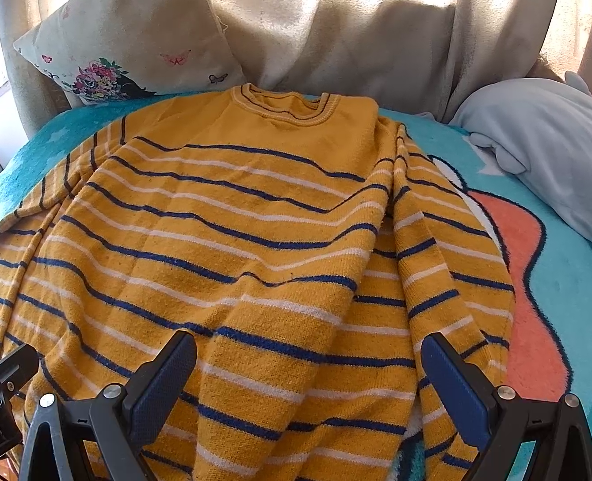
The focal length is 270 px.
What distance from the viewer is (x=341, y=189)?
210 mm

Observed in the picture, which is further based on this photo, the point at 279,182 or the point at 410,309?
the point at 279,182

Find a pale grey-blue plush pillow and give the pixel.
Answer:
(570, 171)

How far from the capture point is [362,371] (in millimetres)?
137

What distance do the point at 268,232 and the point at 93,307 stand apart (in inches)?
5.56

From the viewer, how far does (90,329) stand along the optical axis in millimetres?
141

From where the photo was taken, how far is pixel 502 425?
0.151ft

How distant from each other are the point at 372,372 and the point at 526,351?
14.1 cm

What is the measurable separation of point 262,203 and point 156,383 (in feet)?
0.502

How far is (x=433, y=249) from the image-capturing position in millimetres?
170

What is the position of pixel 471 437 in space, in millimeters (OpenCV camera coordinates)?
(56, 63, 57)

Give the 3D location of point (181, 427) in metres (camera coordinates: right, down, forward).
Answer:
(-0.062, 0.096, 0.108)

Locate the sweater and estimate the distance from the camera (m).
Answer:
[243,233], 0.188 m

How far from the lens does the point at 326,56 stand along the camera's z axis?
360mm

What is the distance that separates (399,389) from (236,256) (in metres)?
0.130

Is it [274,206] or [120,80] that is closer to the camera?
[274,206]

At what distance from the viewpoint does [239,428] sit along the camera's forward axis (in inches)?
3.97

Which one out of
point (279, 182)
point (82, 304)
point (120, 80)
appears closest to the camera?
point (82, 304)

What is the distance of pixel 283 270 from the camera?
16.6 centimetres
